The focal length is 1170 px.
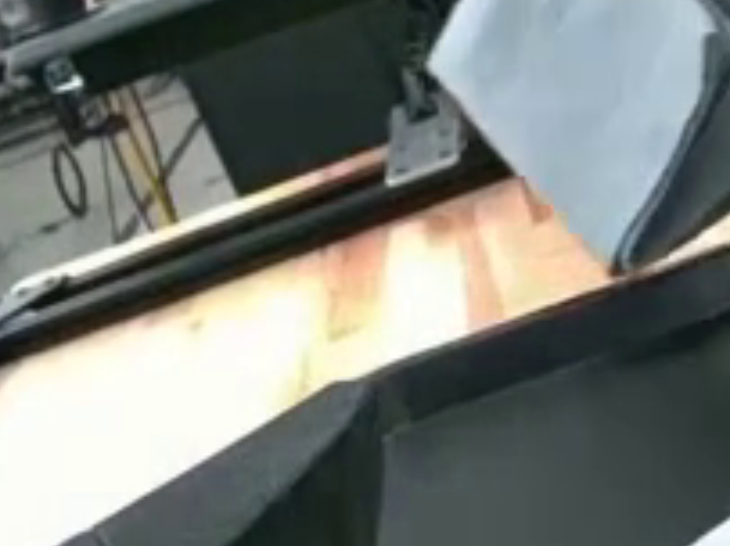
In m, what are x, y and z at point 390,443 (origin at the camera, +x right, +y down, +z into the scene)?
(0.012, 0.071, 0.499)

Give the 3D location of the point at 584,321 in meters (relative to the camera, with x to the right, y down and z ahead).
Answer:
(0.094, 0.021, 0.491)

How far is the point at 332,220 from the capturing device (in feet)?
2.47

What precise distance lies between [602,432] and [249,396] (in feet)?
0.71

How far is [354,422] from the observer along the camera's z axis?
97 mm

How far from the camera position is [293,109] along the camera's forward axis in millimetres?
2661

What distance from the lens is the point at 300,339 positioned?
0.64 meters

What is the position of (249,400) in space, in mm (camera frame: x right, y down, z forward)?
(-53, 62, 598)

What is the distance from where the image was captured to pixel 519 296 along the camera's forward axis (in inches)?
22.58

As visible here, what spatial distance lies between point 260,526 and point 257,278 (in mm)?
672

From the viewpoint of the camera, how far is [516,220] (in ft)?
2.17

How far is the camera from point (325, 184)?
807 millimetres

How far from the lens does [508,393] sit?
0.49 m

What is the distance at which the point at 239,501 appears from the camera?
3.23 inches

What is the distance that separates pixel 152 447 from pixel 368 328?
0.387 ft

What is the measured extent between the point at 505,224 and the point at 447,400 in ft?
0.60

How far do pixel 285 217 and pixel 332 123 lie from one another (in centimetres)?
185.2

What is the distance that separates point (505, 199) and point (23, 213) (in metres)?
3.70
